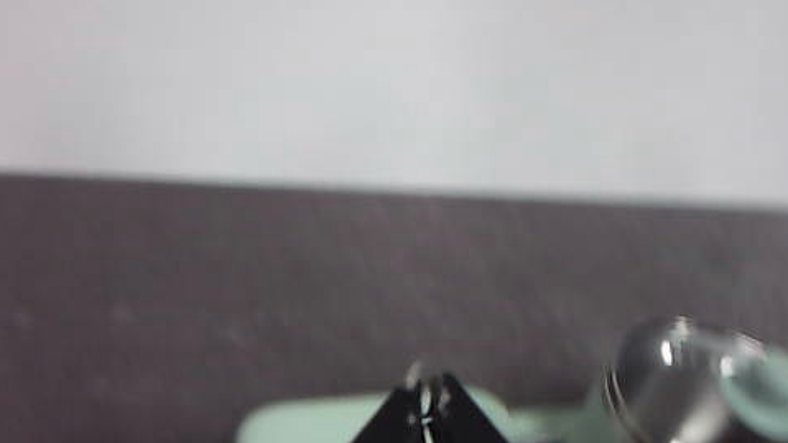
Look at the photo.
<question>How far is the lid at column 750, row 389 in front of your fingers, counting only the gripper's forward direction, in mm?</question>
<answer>237 millimetres</answer>
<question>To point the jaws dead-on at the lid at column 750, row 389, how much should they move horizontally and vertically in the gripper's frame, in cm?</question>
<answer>right: 17.0 centimetres; down: 15.2 centimetres</answer>
